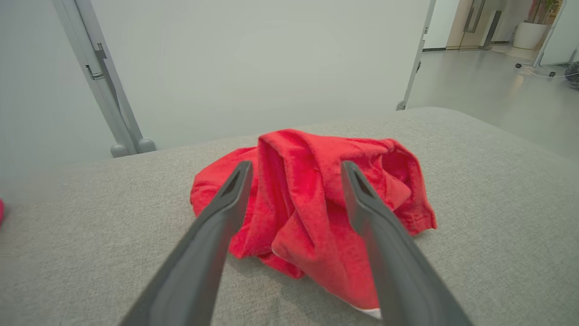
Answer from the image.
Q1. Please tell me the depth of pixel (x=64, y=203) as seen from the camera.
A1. 23.7 centimeters

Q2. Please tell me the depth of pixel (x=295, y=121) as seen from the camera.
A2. 72.7 centimeters

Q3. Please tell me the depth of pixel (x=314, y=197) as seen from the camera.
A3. 12.1 centimeters

